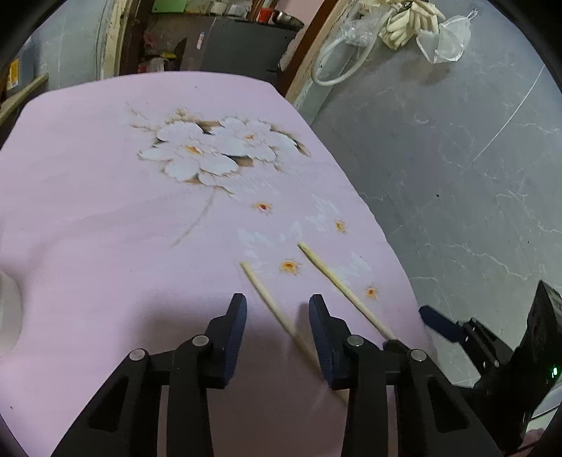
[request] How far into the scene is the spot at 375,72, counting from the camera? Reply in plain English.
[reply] The spot at 375,72 sits about 0.517 m away.
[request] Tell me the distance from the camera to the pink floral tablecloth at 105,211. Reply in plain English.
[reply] The camera is 0.116 m from the pink floral tablecloth at 105,211.
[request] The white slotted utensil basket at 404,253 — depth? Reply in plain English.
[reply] I can't see the white slotted utensil basket here.
